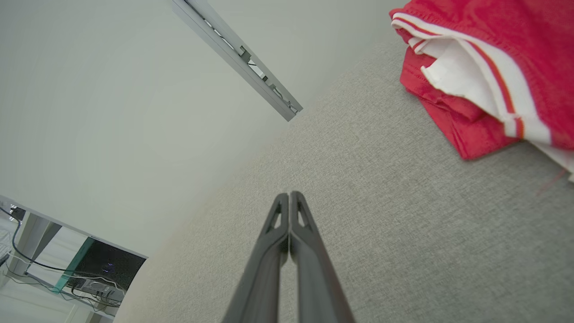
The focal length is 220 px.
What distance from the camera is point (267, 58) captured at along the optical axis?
627 millimetres

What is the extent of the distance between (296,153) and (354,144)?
99 millimetres

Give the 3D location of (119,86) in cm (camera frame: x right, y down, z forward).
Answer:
(-49.0, -27.0, 63.6)

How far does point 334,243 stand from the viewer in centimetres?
18.5

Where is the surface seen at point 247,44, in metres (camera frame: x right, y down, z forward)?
(-0.107, -0.369, 0.605)

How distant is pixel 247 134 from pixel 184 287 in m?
0.525

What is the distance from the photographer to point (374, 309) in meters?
0.141

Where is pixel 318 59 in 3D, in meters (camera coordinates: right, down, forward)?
(0.089, -0.334, 0.621)

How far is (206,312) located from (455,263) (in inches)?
9.93

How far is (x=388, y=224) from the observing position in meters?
0.163

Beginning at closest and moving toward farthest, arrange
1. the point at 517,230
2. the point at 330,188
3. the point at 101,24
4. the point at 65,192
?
1. the point at 517,230
2. the point at 330,188
3. the point at 101,24
4. the point at 65,192

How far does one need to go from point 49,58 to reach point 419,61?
34.72 inches

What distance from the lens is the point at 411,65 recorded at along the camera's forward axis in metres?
0.201

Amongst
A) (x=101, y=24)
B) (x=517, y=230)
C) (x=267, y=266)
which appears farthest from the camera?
(x=101, y=24)

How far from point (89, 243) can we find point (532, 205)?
6.614ft

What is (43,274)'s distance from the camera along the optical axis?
1.272 metres

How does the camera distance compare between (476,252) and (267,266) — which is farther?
(476,252)

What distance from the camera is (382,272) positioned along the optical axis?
0.149 meters

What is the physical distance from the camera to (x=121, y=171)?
0.795 metres

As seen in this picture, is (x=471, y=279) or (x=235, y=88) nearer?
(x=471, y=279)

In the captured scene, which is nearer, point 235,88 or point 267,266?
point 267,266

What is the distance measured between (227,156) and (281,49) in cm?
38.5

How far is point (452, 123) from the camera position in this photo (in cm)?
16.2
